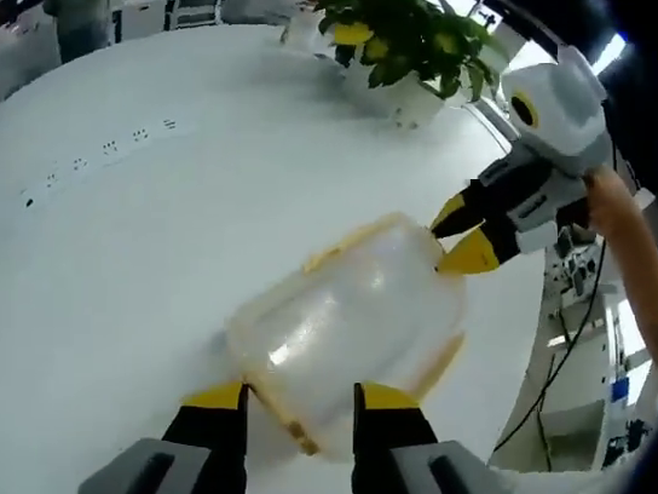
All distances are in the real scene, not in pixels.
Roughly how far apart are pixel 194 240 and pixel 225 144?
0.135 m

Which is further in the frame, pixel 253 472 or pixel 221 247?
pixel 221 247

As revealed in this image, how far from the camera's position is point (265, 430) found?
0.149 meters

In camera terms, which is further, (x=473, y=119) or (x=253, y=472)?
(x=473, y=119)

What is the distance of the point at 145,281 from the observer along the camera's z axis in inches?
6.56

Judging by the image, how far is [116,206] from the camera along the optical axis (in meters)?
0.182

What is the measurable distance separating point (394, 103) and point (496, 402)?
506 mm

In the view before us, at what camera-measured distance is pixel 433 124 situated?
58.8 centimetres

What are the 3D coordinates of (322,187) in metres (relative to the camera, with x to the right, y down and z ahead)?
(-0.007, -0.069, 0.290)

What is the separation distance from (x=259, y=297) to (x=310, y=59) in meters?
0.613

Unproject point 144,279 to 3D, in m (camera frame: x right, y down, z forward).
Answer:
(-0.148, 0.024, 0.167)

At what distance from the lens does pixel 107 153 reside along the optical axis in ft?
0.661

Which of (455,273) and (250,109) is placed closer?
(455,273)

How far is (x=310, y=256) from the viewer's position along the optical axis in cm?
23.9

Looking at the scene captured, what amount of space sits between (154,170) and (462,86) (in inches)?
20.93

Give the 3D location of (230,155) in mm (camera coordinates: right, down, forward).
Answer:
(-110, -106, 264)

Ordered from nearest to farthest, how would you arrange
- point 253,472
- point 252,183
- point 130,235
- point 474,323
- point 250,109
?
point 253,472 < point 130,235 < point 252,183 < point 474,323 < point 250,109

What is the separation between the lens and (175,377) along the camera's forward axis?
0.143 metres

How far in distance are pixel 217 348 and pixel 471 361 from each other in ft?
0.923

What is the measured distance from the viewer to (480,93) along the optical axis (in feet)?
1.171

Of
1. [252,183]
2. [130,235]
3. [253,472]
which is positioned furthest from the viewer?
[252,183]

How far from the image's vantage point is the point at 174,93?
289 millimetres

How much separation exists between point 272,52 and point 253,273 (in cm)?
57.6
